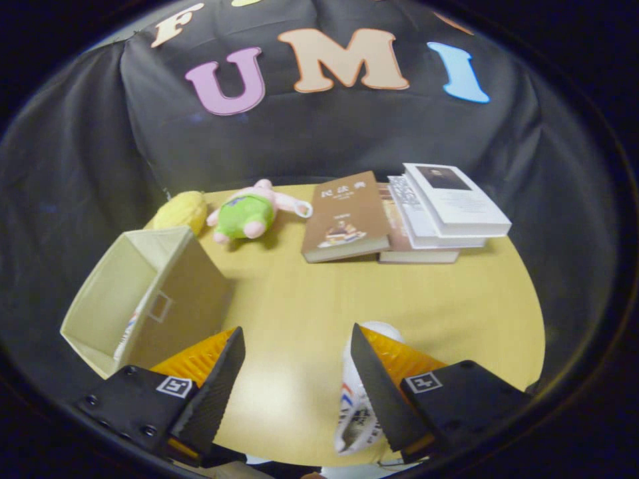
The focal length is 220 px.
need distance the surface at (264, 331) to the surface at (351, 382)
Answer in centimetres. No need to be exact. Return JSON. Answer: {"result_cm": 18}
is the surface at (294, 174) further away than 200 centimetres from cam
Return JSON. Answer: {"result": false}
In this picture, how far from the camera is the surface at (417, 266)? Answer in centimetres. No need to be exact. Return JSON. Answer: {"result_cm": 39}
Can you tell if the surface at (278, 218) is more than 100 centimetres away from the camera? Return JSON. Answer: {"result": false}
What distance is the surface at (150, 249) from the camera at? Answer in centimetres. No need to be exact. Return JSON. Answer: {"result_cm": 32}
